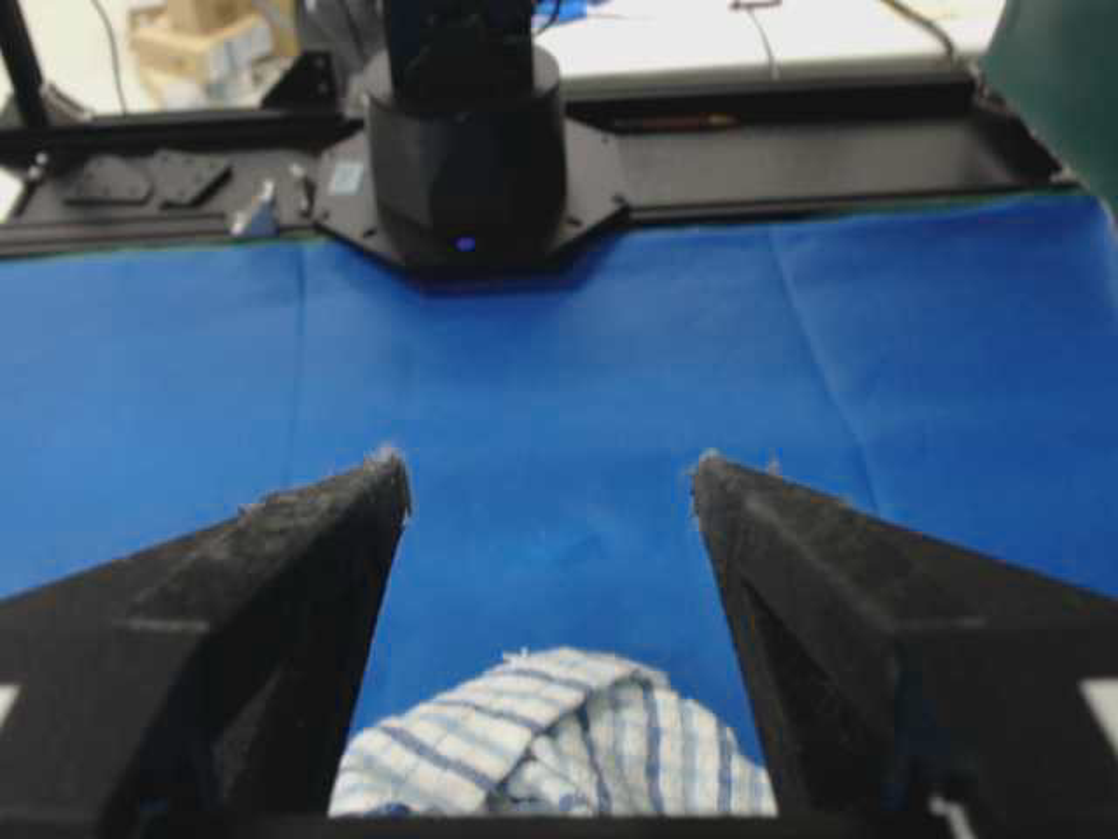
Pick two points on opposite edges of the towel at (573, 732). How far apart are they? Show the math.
Physical size ≈ 13.4 cm
Edge pixels: (364, 732), (731, 732)
Size in pixels = 731 - 364 = 367 px
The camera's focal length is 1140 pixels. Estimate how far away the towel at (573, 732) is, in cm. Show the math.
Distance from the camera = focal length * physical size / size in pixels = 1140 * 13.4 / 367 = 41.6 cm
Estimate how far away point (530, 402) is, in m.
0.606
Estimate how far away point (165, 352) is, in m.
0.638
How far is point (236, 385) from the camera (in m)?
0.616
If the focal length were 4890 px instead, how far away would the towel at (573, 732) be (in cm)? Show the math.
Distance from the camera = focal length * physical size / size in pixels = 4890 * 13.4 / 367 = 178.5 cm
